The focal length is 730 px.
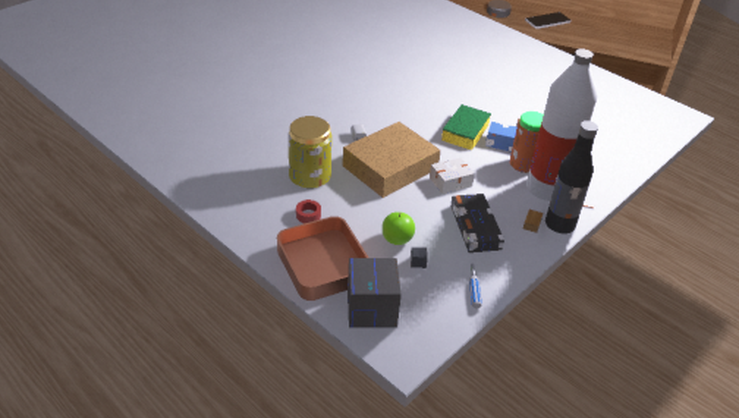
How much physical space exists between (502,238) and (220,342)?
1180 mm

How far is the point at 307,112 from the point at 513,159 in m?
0.479

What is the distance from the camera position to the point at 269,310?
7.657ft

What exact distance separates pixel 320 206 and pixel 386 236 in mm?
151

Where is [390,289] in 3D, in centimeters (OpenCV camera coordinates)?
(3.4, 12.8, 116.4)

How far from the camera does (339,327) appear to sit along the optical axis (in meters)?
1.206

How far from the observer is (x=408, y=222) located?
1.327 metres

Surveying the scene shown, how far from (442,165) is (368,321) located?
1.388 ft

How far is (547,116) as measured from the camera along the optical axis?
4.504 ft

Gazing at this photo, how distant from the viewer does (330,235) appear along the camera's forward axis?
136.3cm

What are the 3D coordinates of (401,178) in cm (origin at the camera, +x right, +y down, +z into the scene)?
(6.3, -6.1, 145.7)

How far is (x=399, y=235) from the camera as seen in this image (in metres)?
1.321

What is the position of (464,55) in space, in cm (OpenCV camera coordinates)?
(24.6, -40.0, 189.4)

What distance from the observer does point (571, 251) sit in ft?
4.550

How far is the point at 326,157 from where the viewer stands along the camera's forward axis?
1.426 metres

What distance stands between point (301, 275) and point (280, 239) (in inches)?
3.29

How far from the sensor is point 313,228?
1349mm
